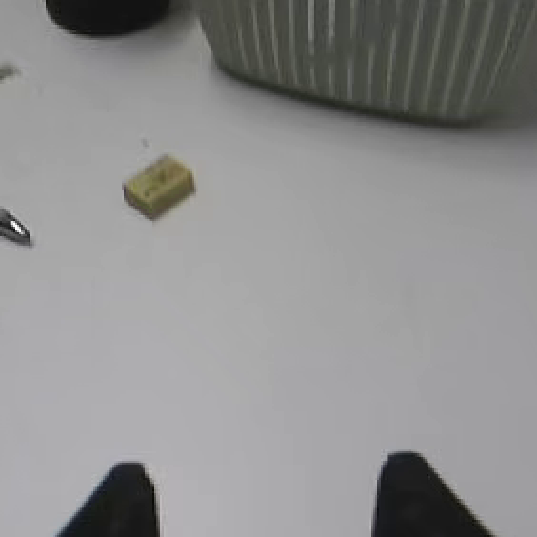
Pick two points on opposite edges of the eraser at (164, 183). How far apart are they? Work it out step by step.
True span ≈ 3.4 cm
Endpoints: (134, 205), (187, 168)
Span in pixels = √((187 - 134)² + (205 - 168)²) = 65 px
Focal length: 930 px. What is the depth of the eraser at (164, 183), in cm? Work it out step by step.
Distance from the camera = focal length · true span / span in pixels = 930 · 3.4 / 65 = 48.6 cm
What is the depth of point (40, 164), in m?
0.50
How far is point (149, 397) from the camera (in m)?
0.41
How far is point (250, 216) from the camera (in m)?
0.47
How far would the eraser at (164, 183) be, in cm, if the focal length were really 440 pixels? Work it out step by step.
Distance from the camera = focal length · true span / span in pixels = 440 · 3.4 / 65 = 23.0 cm
